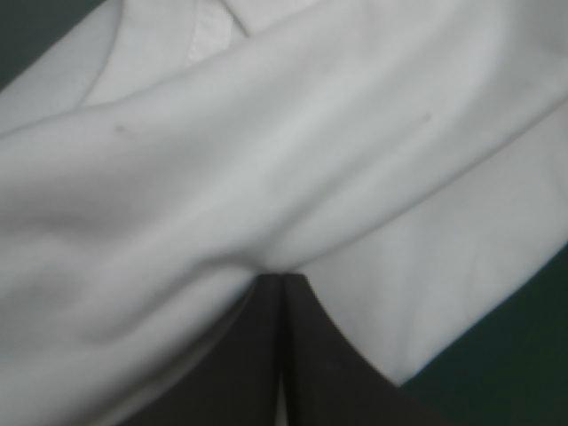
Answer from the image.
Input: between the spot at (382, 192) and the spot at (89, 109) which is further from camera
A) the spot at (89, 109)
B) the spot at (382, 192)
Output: B) the spot at (382, 192)
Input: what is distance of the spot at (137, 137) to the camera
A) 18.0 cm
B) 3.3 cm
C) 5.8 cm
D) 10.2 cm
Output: D) 10.2 cm
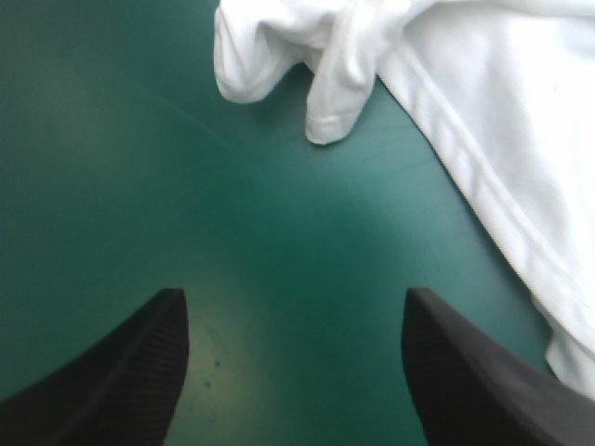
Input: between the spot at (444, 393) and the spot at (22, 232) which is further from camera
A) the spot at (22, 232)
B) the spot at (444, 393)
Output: A) the spot at (22, 232)
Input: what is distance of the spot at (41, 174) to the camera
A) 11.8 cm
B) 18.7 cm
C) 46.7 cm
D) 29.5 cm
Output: D) 29.5 cm
